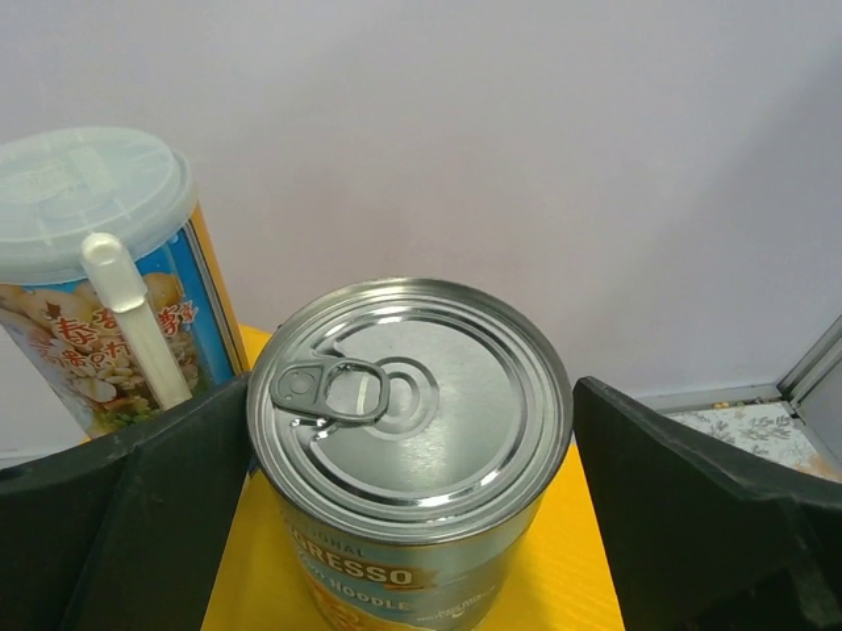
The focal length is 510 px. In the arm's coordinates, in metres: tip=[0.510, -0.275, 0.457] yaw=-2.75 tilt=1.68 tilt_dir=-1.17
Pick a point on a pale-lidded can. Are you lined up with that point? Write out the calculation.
Pale-lidded can: pixel (411, 413)
Spot straight below the gripper: (410, 386)
Error right in the image ~ 0.001 m
Error up in the image ~ -0.014 m
Image right, in the arm's axes = (cos(yaw), sin(yaw)) = (cos(-2.75), sin(-2.75)) = (-0.924, -0.382)
Image up, in the arm's axes = (-sin(yaw), cos(yaw)) = (0.382, -0.924)
Move = error right * image right + error up * image up = 0.001 * (-0.924, -0.382) + (-0.014) * (0.382, -0.924) = (-0.006, 0.013) m
Goal = tip + move = (0.510, -0.275) + (-0.006, 0.013) = (0.504, -0.262) m
Distance to move = sqrt((-0.006)**2 + 0.013**2) = 0.014 m
Lined up (within 0.02 m)? 0.014 < 0.02, so yes
